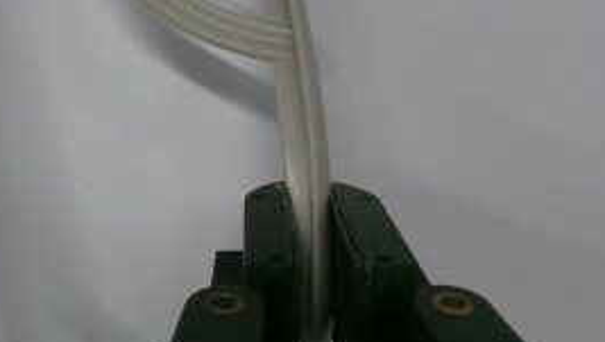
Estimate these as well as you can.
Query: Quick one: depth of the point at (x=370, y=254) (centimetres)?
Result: 7.6 centimetres.
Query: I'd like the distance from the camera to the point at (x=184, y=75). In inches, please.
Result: 5.2 inches.
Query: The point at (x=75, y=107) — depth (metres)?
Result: 0.131 metres.
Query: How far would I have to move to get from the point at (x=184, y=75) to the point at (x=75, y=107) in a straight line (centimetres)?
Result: 3.1 centimetres.
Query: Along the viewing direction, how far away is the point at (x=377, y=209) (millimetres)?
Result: 89 millimetres.
